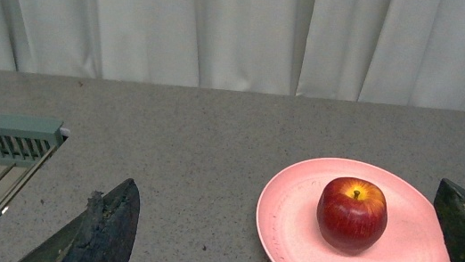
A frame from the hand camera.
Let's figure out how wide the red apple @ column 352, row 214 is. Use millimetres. 73 millimetres
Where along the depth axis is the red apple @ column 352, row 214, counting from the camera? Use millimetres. 369 millimetres
